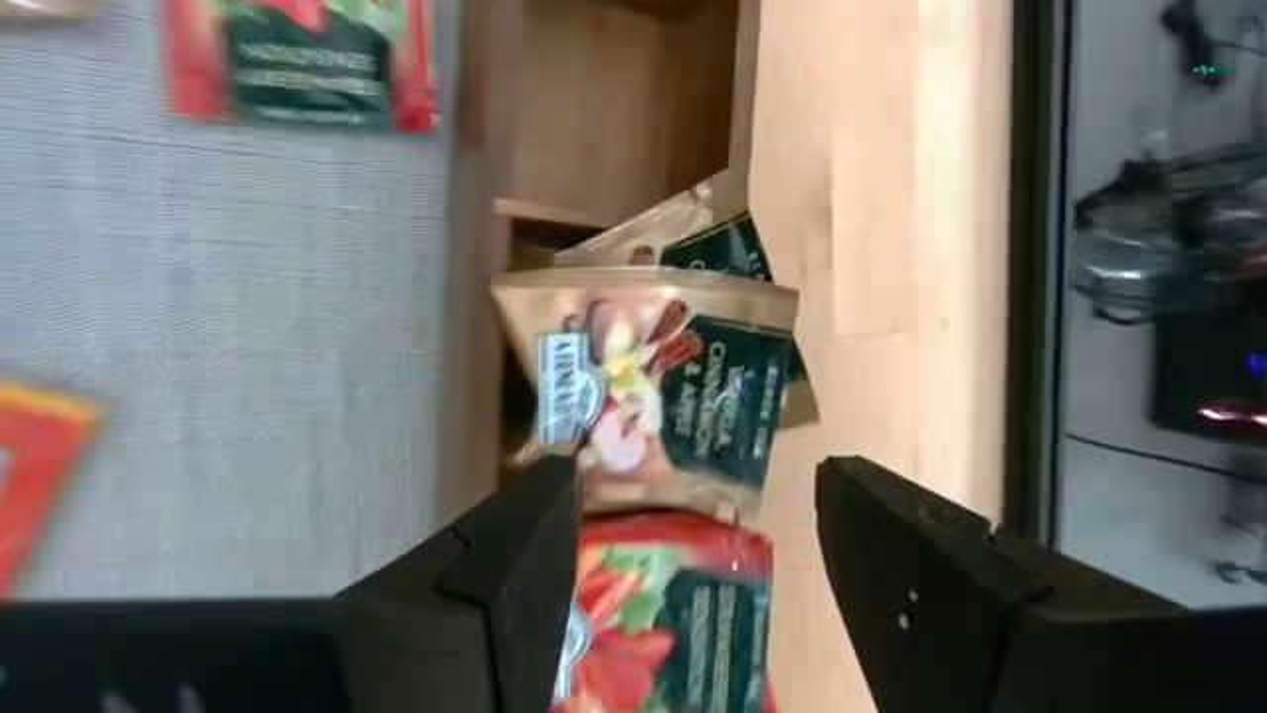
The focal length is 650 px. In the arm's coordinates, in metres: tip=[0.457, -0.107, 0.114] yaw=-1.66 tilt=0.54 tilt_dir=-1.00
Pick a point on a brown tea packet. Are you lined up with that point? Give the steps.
Brown tea packet: at (670, 238)
Where the gripper would land: (575, 423)
Offset right in the picture ≈ 0.030 m
Offset up in the picture ≈ 0.050 m
Picture right, in the arm's axes = (cos(yaw), sin(yaw)) = (cos(-1.66), sin(-1.66)) = (-0.089, -0.996)
Picture up, in the arm's axes = (-sin(yaw), cos(yaw)) = (0.996, -0.089)
Move = offset right * picture right + offset up * picture up = 0.030 * (-0.089, -0.996) + 0.050 * (0.996, -0.089) = (0.047, -0.034) m
New position = tip + move = (0.457, -0.107) + (0.047, -0.034) = (0.504, -0.141) m
Distance to move = sqrt(0.047^2 + (-0.034)^2) = 0.058 m
Lined up (within 0.02 m)? 0.058 >= 0.02, so no
